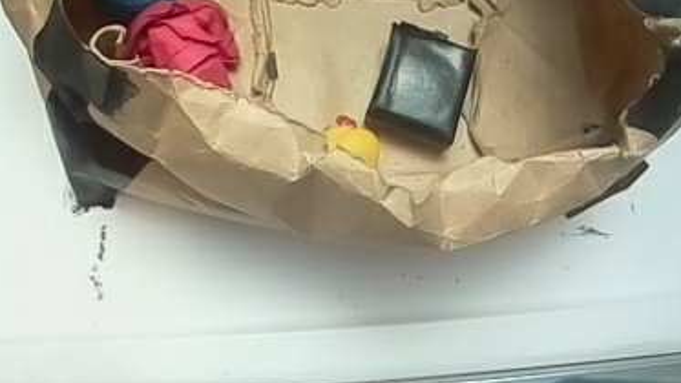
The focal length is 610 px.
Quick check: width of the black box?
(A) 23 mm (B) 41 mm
B
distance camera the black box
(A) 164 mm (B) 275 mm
B
